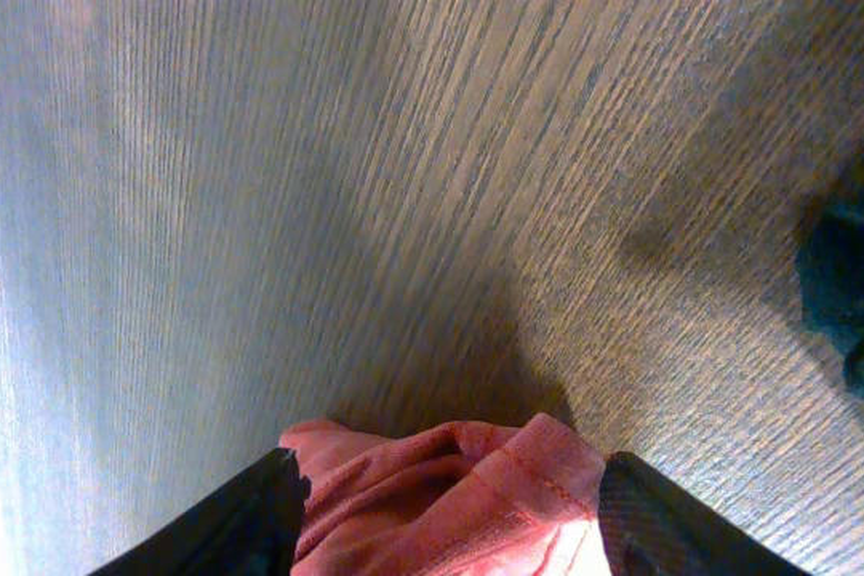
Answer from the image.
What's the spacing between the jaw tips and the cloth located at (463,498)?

Approximately 0.2 inches.

